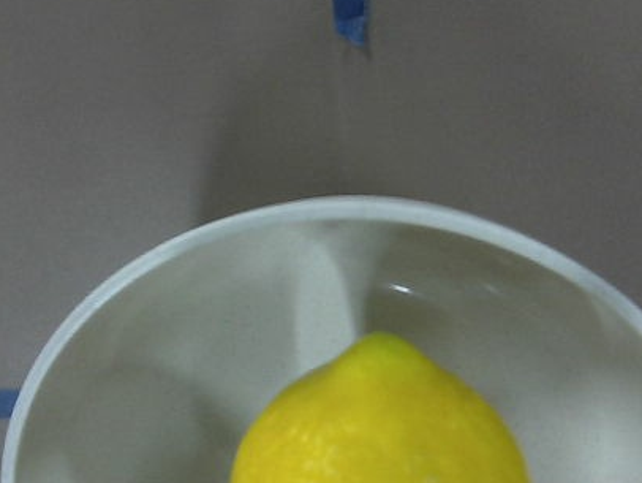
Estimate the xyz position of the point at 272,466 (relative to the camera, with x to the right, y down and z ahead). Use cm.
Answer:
(-0.9, 4.1, 13.3)

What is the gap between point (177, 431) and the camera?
0.666ft

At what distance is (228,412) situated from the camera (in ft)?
0.69

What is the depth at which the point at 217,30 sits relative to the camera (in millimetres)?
193

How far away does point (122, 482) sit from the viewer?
0.616ft

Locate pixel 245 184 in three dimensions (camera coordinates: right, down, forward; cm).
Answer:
(-2.1, -1.6, 20.4)

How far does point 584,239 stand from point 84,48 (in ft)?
0.47

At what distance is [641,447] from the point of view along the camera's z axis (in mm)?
185

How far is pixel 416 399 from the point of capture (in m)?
0.14

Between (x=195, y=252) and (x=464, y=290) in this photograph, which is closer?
(x=195, y=252)

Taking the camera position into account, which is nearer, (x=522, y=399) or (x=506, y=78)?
(x=506, y=78)

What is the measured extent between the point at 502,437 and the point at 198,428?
99 mm

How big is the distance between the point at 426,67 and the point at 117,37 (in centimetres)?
8.2

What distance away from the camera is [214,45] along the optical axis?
194 millimetres

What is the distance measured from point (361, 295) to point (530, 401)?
0.06 m

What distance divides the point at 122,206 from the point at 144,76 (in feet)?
0.12

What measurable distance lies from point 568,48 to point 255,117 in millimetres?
81

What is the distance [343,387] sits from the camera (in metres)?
0.14

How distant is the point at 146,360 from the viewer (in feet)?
0.62

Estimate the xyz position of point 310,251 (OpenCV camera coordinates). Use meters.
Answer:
(-0.003, 0.003, 0.197)

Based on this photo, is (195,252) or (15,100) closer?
(195,252)
